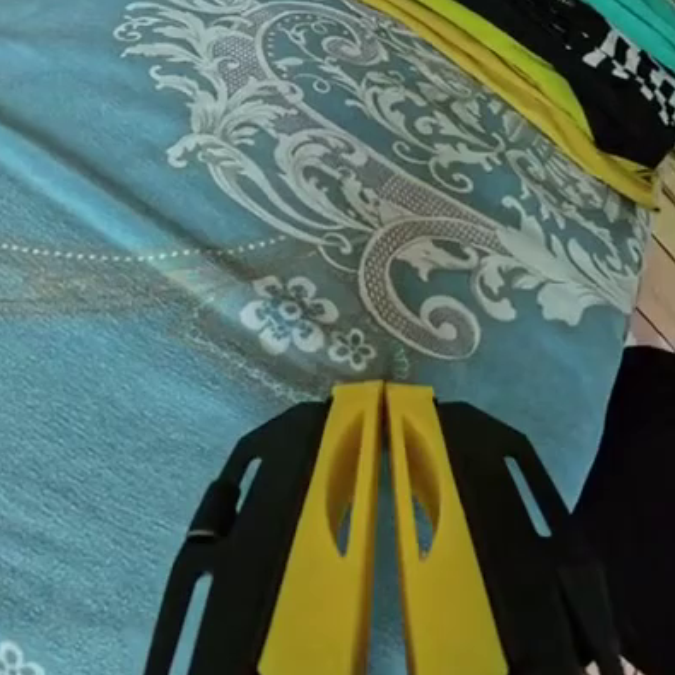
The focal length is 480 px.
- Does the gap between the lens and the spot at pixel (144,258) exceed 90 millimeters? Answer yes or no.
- yes
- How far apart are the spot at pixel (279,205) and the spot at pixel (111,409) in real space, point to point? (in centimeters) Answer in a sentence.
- Taking depth into account, the spot at pixel (279,205) and the spot at pixel (111,409) are 9.9 centimeters apart.
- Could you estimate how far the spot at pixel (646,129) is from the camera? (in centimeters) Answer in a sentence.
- The range from the camera to the spot at pixel (646,129) is 23.9 centimeters.
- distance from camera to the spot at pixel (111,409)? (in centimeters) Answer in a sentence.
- Relative to the camera, the spot at pixel (111,409) sits at a depth of 14.0 centimeters.
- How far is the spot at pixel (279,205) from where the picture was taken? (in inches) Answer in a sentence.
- From where the picture was taken, the spot at pixel (279,205) is about 7.4 inches away.
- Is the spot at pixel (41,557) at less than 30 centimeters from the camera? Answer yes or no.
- yes
